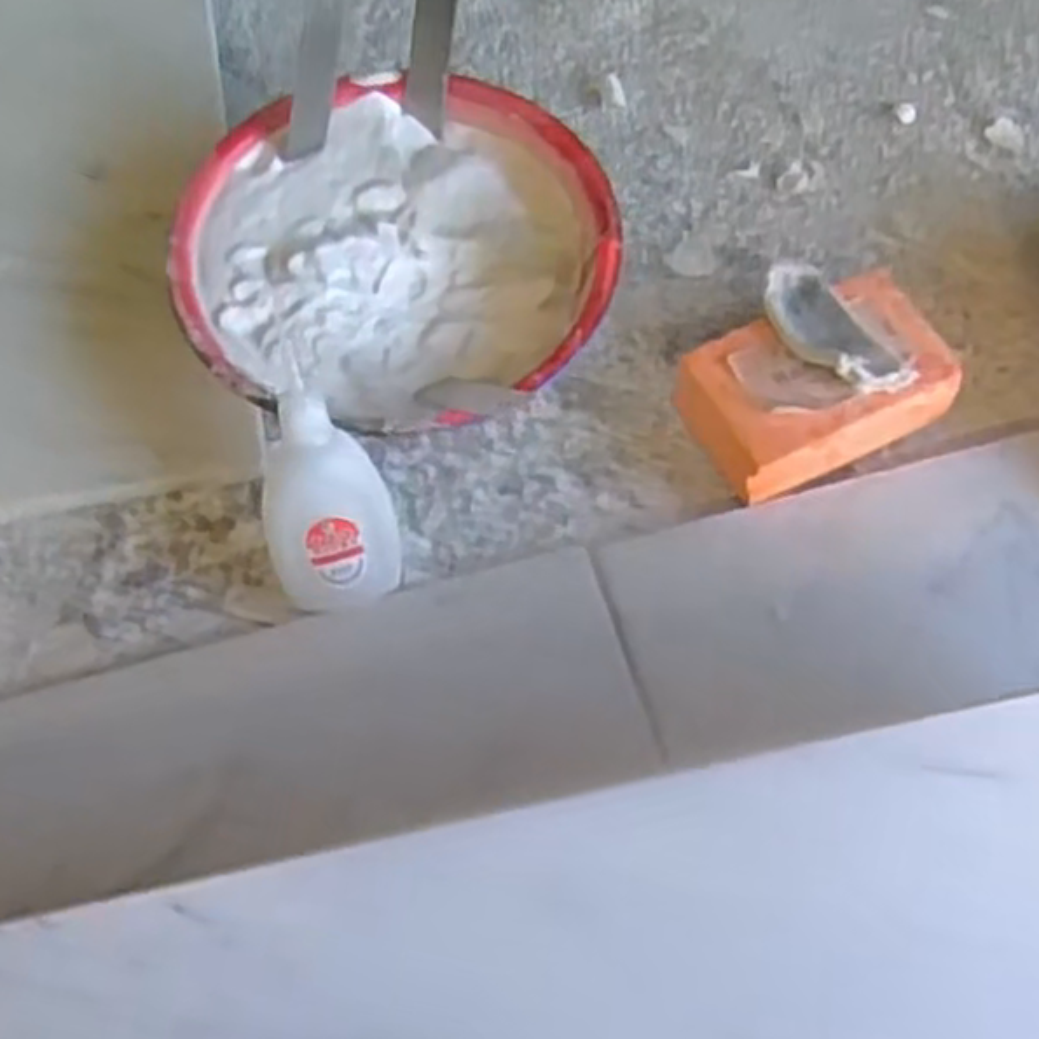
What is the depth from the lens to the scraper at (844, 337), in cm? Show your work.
Opposite edges: (770, 267), (891, 389)
Physical size parallel to the image plane ≈ 6.4 cm
Size in pixels = √((891 − 770)² + (389 − 267)²) = 172 px
Focal length ≈ 1280 px
Distance = focal length × physical size / size in pixels = 1280 × 6.4 / 172 = 47.6 cm
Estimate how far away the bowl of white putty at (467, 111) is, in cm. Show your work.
Opposite edges: (169, 252), (623, 252)
Physical size parallel to the image plane ≈ 17.7 cm
Size in pixels = 623 − 169 = 454 px
Distance = focal length × physical size / size in pixels = 1280 × 17.7 / 454 = 49.9 cm
